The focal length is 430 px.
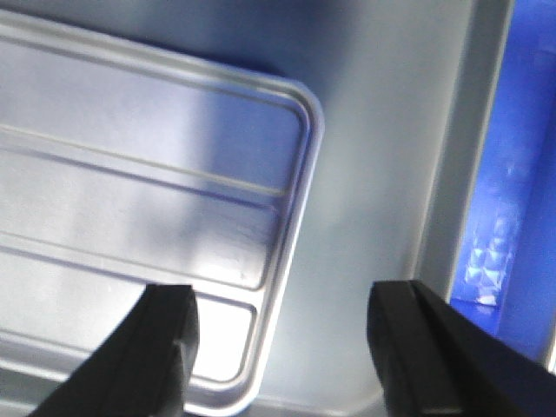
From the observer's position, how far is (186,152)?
162 mm

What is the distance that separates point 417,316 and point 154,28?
14.2cm

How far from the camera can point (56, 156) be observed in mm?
161

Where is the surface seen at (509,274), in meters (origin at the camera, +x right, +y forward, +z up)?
(0.094, 0.176, -0.033)

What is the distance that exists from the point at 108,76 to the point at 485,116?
5.41 inches

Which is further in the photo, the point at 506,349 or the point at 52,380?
the point at 52,380

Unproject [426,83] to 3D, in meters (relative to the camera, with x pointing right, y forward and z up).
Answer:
(0.061, 0.177, 0.045)

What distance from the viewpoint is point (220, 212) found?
0.161m

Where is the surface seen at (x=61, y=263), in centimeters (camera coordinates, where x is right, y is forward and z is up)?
(-8.0, 16.1, -2.6)

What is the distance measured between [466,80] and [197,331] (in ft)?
0.449

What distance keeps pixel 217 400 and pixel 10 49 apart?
0.152 meters

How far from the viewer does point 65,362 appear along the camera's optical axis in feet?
0.541

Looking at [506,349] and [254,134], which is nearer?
[506,349]

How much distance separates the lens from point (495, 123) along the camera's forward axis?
17.0cm

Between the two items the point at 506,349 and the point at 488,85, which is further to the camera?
the point at 488,85

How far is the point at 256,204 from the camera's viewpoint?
6.29 inches

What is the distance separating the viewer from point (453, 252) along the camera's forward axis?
16.0 cm

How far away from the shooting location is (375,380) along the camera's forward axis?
175 mm

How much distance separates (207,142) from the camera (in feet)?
0.536

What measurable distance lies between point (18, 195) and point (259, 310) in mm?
100

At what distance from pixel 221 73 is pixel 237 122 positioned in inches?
0.93
